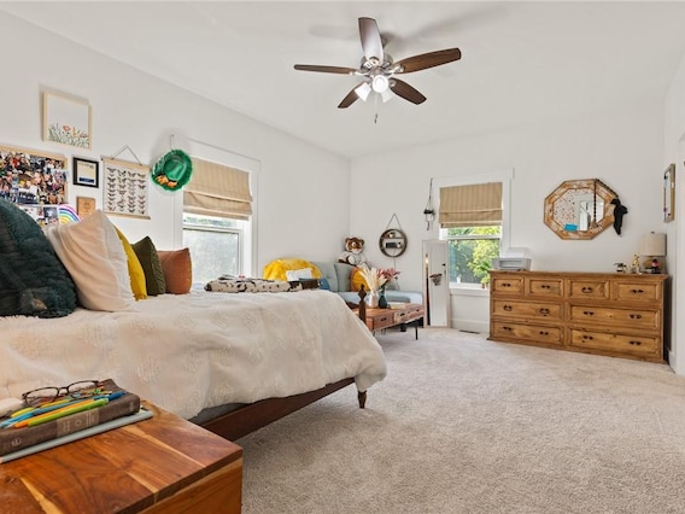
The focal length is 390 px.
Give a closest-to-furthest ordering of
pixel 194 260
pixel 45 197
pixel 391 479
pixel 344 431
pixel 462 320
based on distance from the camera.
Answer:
pixel 391 479 → pixel 344 431 → pixel 45 197 → pixel 194 260 → pixel 462 320

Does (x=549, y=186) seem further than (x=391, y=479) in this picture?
Yes

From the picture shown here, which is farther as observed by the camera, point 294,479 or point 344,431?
point 344,431

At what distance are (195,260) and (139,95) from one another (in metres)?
1.67

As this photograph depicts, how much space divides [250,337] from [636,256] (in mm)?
4164

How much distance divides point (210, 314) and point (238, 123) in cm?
342

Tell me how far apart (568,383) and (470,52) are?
281cm

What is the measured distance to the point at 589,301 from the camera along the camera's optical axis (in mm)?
4075

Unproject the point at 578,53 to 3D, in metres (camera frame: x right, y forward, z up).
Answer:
(1.96, 3.20, 1.69)

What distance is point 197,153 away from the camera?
4.13 m

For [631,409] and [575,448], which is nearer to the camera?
[575,448]

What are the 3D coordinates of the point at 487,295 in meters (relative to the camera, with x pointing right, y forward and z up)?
(1.99, 5.28, -0.52)

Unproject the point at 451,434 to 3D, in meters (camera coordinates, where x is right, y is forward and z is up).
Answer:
(0.62, 2.19, -1.01)

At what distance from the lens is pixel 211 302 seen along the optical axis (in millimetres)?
2017

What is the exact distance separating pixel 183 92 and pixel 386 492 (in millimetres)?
3964

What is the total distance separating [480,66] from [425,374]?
2733 mm

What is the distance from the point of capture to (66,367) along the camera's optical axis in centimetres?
128

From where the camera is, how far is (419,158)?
19.4 ft

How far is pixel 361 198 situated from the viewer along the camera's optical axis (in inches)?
255

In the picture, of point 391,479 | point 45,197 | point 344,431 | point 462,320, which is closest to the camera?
point 391,479

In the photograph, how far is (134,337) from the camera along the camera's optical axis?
4.79 ft

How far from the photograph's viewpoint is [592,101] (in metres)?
4.20

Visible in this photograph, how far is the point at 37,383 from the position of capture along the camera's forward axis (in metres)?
1.19
